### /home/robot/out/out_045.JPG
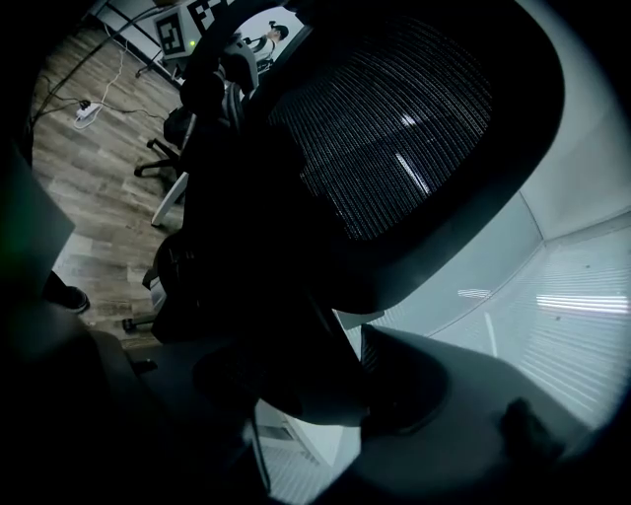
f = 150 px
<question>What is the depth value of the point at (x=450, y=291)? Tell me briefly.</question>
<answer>The point at (x=450, y=291) sits about 66.1 centimeters away.</answer>
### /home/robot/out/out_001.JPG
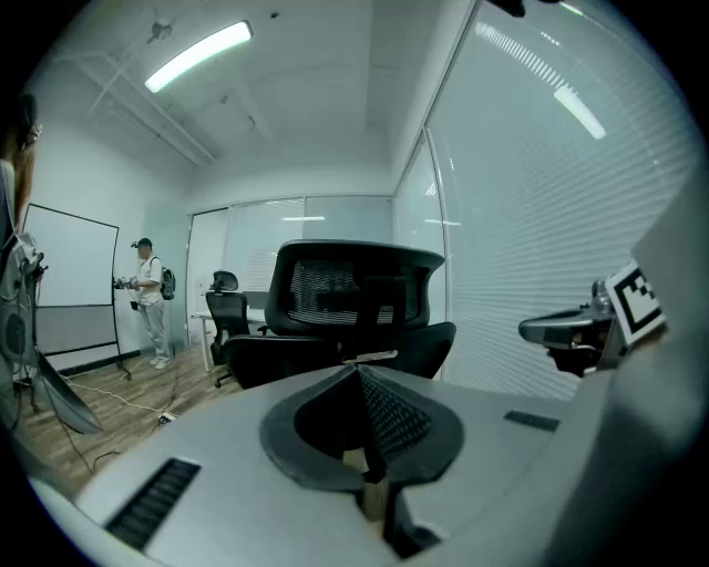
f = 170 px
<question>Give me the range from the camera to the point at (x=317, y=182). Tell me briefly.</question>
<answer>It's 228.7 centimeters away.</answer>
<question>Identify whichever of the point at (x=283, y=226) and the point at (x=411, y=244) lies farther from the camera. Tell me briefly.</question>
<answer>That's the point at (x=283, y=226).</answer>
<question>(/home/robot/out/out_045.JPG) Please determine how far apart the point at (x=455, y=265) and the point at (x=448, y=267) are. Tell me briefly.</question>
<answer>Roughly 4.8 centimeters in a straight line.</answer>
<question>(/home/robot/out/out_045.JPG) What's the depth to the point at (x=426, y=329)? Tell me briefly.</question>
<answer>65.7 centimeters from the camera.</answer>
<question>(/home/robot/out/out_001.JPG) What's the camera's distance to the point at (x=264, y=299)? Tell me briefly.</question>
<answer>Roughly 221.3 centimeters from the viewpoint.</answer>
